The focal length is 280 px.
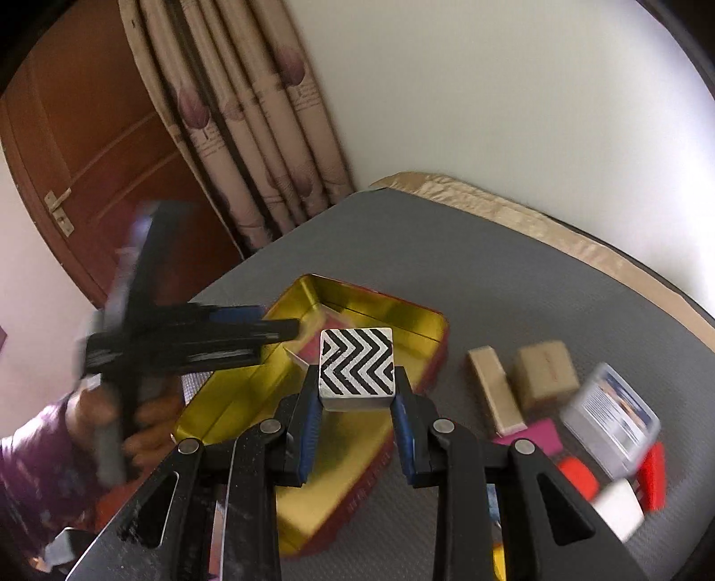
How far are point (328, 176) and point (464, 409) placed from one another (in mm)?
754

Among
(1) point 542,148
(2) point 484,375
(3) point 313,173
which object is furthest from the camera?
(3) point 313,173

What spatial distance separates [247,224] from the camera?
2.381ft

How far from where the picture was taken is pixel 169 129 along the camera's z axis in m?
0.48

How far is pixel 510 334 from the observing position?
0.25 m

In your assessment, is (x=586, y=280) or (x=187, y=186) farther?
(x=187, y=186)

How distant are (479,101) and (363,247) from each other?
0.32 metres

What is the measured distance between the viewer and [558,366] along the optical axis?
0.17 meters

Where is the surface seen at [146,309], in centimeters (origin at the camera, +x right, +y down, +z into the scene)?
(-12.2, 0.3, 12.7)

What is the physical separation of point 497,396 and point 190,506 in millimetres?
222

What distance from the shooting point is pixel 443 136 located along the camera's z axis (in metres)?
0.44

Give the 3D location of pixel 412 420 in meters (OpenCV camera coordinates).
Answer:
(0.019, 0.039, 0.086)

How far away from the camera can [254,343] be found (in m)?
0.17

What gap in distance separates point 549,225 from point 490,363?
0.27m

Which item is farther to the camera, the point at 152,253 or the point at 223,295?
the point at 223,295

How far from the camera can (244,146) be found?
608mm

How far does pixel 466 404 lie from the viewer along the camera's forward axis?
0.22 metres

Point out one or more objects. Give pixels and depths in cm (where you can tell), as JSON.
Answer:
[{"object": "brown door", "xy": [90, 156]}, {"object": "white block", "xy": [619, 507]}, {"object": "patterned curtain", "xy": [250, 134], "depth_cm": 60.1}, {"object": "grey textured mat", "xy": [492, 286], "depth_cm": 29.7}, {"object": "blue-and-white label", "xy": [612, 420]}]
